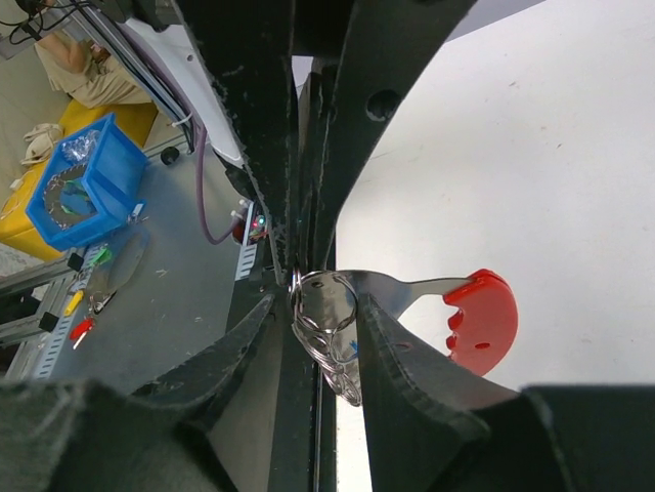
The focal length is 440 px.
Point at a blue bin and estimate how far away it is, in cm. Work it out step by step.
Position in the image: (119, 161)
Opposite edges: (32, 223), (140, 151)
Span in the image = √((140 − 32)² + (223 − 151)²) = 130 px
Real span ≈ 24.4 cm
Depth = focal length × real span / span in the image = 440 × 24.4 / 130 = 82.6 cm
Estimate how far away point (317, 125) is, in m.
0.106
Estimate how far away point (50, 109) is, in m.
2.788
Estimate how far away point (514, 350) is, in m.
0.384
